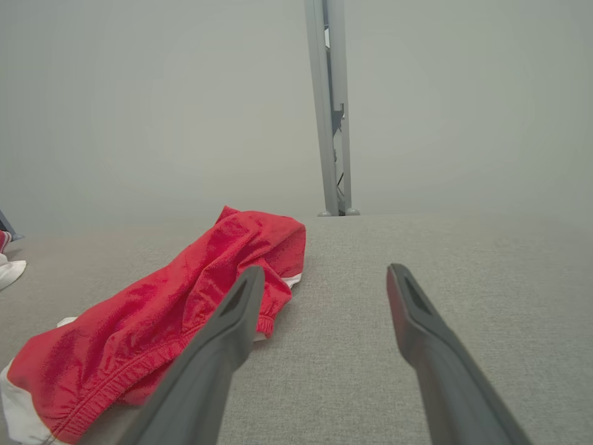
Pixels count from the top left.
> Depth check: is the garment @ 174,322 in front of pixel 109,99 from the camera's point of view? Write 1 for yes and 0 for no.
1
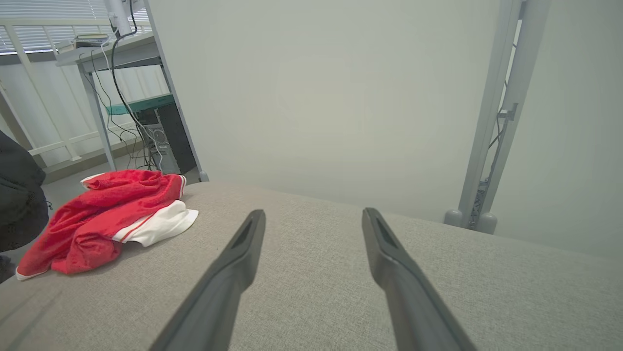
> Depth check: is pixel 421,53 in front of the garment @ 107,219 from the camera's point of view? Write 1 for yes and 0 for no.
0
